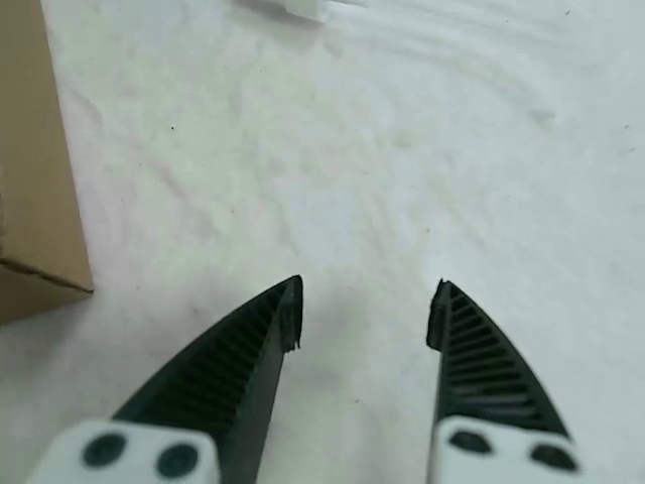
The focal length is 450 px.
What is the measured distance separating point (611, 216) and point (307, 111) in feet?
0.513

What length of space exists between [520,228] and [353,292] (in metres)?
0.085

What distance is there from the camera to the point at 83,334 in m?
0.185

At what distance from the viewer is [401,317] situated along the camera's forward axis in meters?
0.198

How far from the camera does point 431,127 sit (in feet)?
0.759

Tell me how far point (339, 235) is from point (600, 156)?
5.45 inches

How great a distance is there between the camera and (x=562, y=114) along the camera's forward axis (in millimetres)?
237

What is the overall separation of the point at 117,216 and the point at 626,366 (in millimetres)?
231

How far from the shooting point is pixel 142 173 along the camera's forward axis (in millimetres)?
213

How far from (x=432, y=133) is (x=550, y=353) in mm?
116

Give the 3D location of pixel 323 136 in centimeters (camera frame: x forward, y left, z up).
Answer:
(22.8, 0.4, 5.3)

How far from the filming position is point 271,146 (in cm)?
22.6

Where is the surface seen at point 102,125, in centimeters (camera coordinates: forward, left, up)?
(22.2, 11.1, 5.7)

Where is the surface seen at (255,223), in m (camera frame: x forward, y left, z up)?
(0.211, 0.035, 0.009)

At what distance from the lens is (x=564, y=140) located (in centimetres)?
23.2

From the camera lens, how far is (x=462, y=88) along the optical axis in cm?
24.0

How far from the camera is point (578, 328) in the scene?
19.9 cm

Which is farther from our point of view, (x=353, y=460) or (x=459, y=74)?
(x=459, y=74)

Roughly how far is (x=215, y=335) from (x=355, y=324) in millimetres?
98
